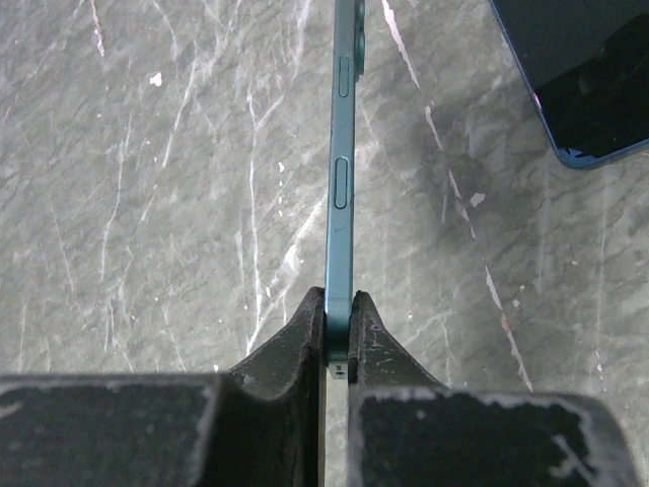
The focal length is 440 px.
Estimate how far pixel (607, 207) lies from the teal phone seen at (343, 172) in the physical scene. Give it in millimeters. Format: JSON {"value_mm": 159}
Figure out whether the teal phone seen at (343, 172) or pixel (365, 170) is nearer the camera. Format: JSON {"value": "teal phone seen at (343, 172)"}
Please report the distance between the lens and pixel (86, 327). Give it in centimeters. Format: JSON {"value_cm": 36.3}
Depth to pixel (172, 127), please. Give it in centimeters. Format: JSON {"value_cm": 33.6}
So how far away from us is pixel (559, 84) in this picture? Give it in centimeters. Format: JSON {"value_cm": 21.5}
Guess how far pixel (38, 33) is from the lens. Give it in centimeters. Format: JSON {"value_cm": 41.2}
